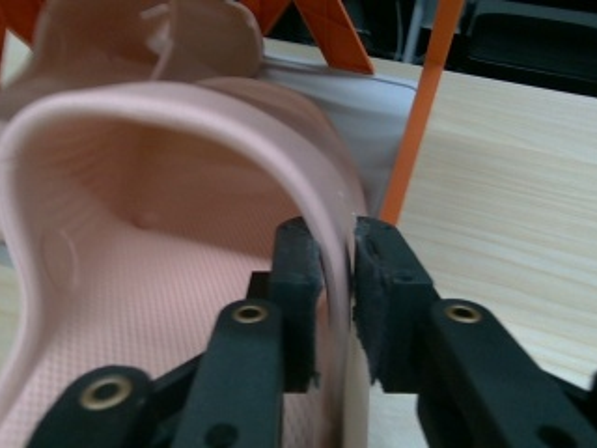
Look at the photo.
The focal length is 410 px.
Query: Find an orange leg. Give the pixel, then the depth in inches.
Result: (416,112), 5.8 inches
